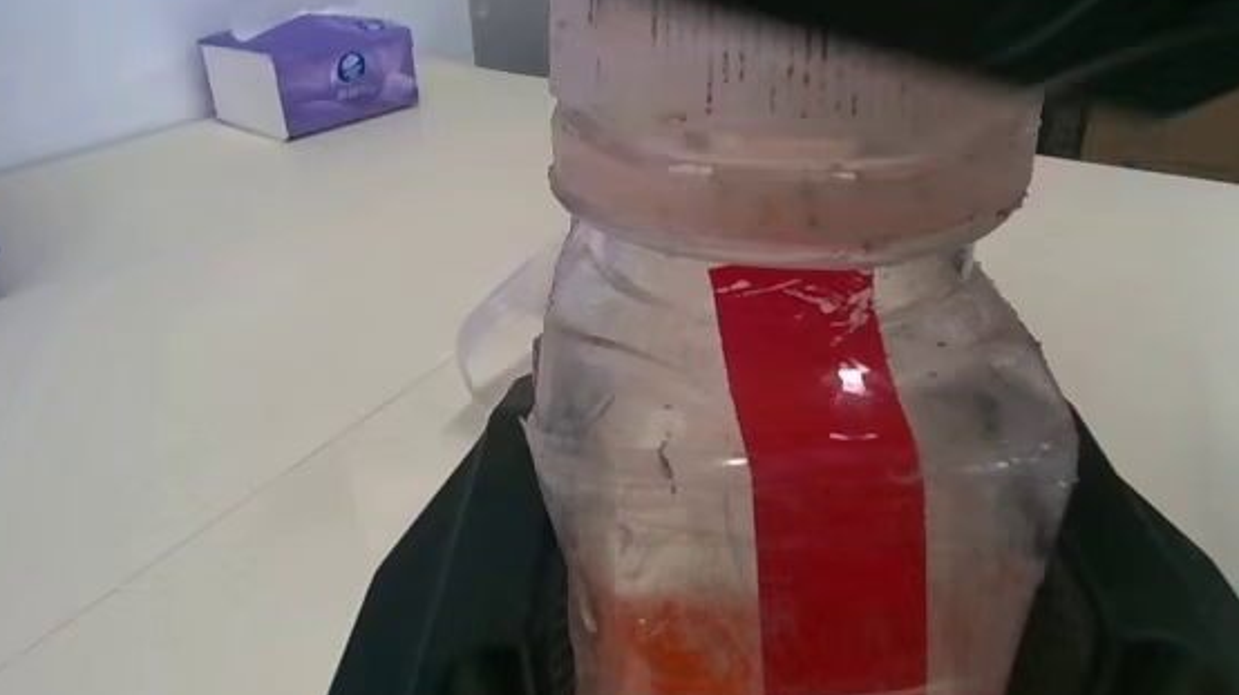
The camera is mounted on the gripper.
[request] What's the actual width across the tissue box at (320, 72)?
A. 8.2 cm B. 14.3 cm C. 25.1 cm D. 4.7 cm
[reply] A
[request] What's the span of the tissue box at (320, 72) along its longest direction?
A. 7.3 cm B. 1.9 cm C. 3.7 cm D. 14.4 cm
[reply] D
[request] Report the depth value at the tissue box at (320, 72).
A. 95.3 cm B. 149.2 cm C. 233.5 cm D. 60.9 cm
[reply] D
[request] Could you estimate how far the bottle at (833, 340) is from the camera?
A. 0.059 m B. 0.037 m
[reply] A
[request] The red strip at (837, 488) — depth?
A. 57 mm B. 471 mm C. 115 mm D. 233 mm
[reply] A
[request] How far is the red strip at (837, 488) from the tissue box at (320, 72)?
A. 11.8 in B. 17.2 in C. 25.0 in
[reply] C
